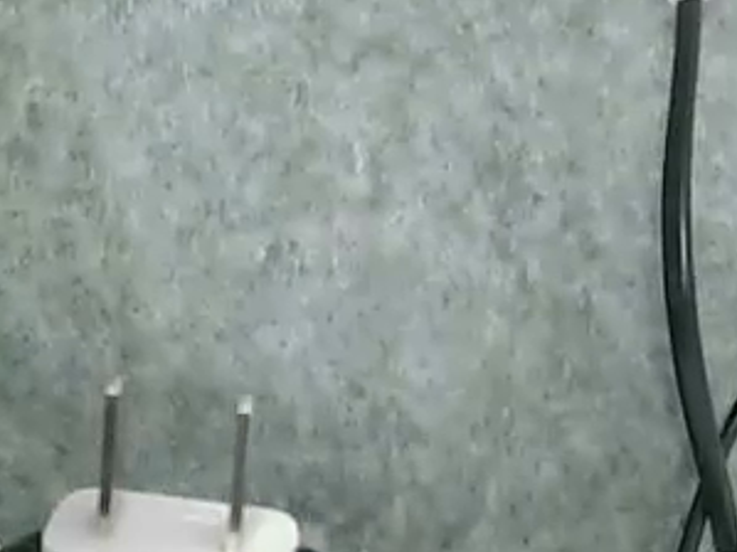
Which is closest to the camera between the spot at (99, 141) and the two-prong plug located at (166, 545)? The two-prong plug located at (166, 545) is closer to the camera.
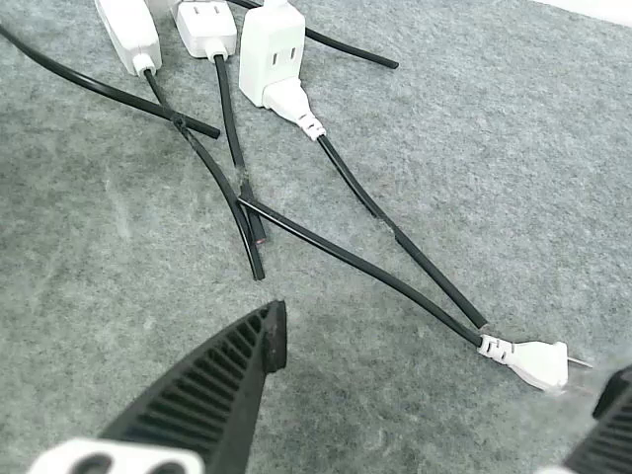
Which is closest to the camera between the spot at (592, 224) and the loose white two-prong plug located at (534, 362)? The loose white two-prong plug located at (534, 362) is closer to the camera.
